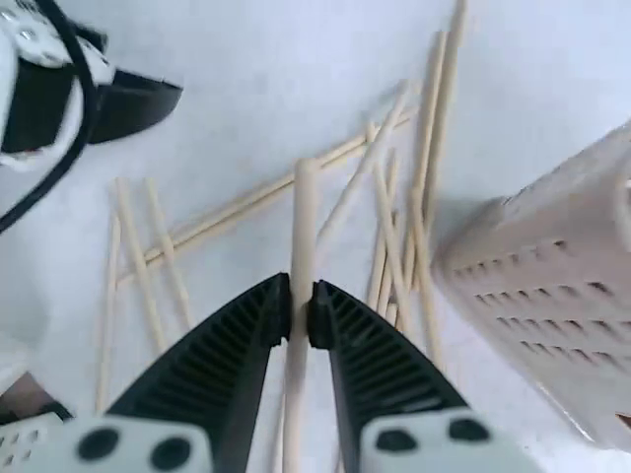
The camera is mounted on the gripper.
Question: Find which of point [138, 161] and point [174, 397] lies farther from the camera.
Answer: Point [138, 161]

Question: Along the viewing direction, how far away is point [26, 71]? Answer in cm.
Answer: 17.1 cm

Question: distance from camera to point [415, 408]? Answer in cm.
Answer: 8.5 cm

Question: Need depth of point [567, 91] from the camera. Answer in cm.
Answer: 28.5 cm

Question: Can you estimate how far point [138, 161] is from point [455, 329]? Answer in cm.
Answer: 21.2 cm

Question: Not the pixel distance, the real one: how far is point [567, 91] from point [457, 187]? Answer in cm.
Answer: 9.7 cm

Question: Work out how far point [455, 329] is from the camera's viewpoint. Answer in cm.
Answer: 25.4 cm

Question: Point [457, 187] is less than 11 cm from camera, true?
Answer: No

